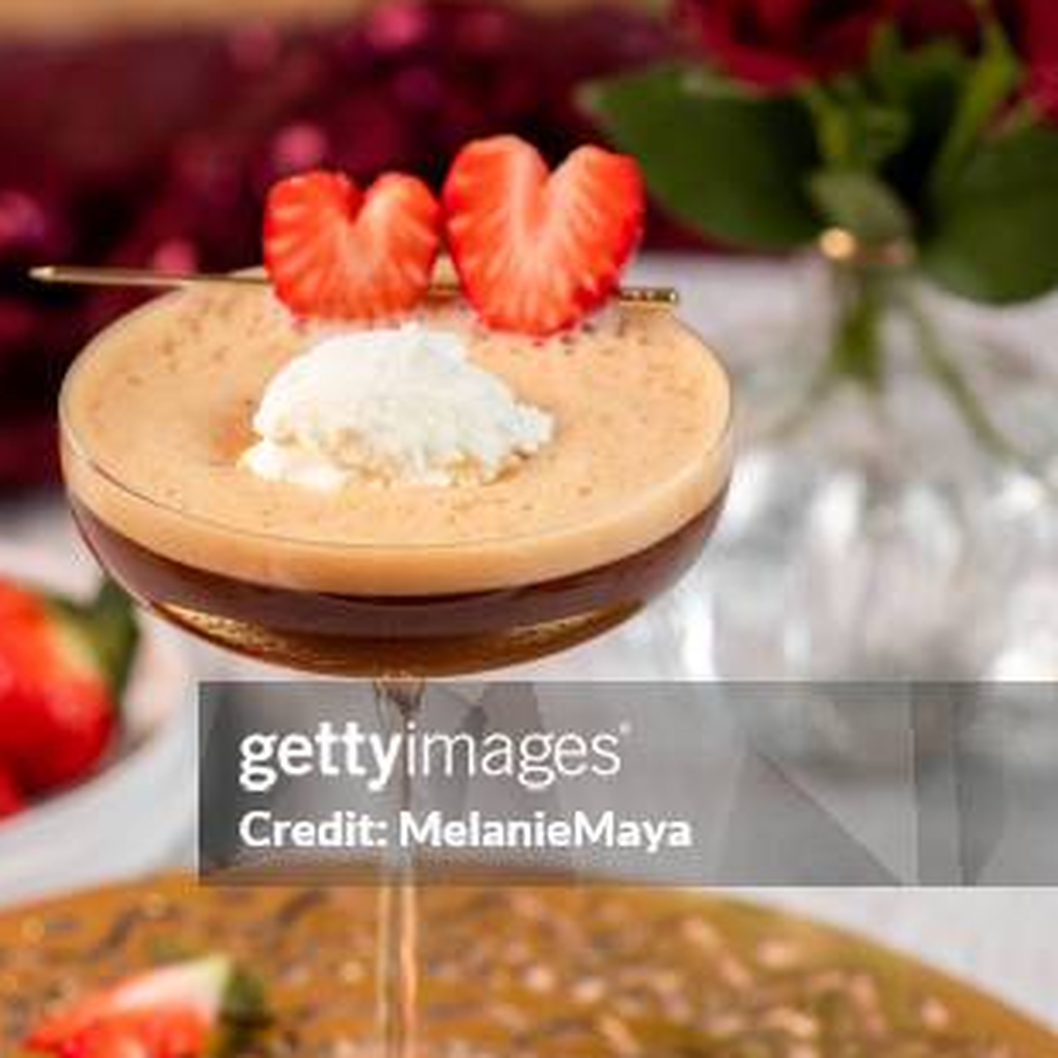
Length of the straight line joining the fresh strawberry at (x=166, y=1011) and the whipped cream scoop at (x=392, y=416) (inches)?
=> 6.0 in.
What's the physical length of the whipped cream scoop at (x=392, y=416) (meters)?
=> 0.039 m.
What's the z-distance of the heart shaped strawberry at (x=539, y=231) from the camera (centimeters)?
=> 61.9 cm.
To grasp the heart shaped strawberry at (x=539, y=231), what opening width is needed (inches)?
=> 1.0 in.
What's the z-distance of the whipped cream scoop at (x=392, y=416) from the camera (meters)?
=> 0.593 m.
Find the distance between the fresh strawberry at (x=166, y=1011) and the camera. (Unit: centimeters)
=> 71.0 cm.
